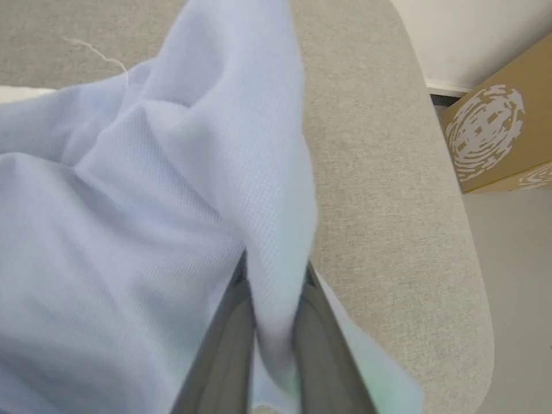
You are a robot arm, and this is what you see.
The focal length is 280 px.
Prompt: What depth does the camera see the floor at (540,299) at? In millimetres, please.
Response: I'd say 708 mm.

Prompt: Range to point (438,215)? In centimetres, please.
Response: About 23.0 cm from the camera.

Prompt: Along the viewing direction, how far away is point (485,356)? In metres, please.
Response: Point (485,356) sits about 0.206 m away.

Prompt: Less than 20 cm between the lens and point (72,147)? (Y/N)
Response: Y

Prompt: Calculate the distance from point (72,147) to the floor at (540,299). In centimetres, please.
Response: Around 100.9 cm.

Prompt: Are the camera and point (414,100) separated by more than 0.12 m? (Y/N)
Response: Y

